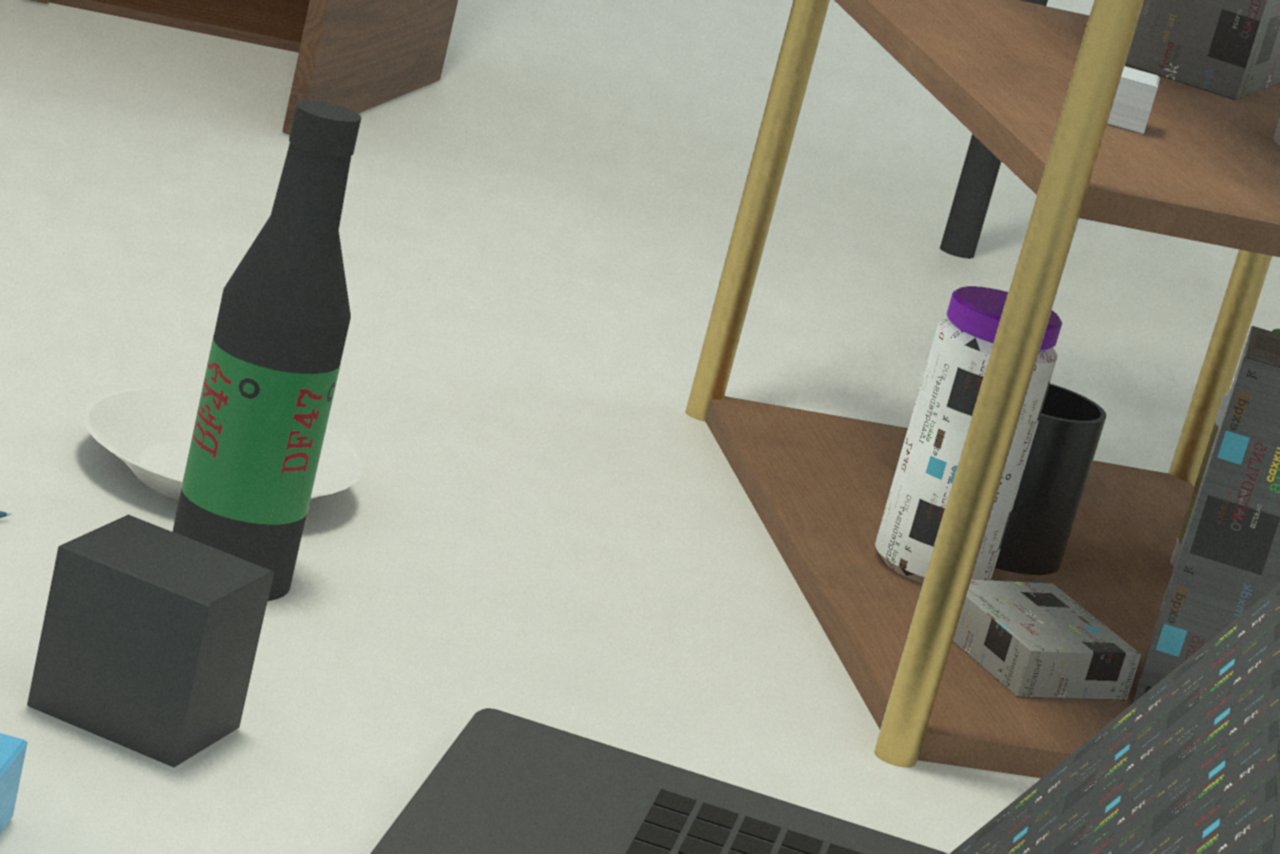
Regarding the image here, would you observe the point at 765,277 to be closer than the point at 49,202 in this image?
No

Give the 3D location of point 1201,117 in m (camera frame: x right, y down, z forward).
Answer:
(0.290, -0.160, 1.613)

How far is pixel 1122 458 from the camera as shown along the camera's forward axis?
2019 millimetres

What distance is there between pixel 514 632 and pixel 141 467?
20.1 cm

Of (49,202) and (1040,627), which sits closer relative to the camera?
(1040,627)

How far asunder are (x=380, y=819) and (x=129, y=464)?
1.088 ft

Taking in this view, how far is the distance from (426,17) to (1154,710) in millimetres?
1321

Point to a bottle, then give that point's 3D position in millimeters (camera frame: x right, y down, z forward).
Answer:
(275, 361), at (-165, -30, 1414)

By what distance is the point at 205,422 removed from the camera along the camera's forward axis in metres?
1.436

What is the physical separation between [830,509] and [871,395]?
291mm

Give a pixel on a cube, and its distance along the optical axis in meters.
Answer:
[1133, 100], 1.523 meters

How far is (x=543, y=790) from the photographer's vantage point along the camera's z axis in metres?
1.312

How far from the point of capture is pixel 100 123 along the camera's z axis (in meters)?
2.183

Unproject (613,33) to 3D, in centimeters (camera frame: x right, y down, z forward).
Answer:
(-2.5, -36.8, 292.2)

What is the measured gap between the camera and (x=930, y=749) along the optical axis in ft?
4.821

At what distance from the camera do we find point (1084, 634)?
5.136ft

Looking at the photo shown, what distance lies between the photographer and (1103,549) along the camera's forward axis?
1.786 metres

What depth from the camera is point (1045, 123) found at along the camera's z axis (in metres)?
1.496
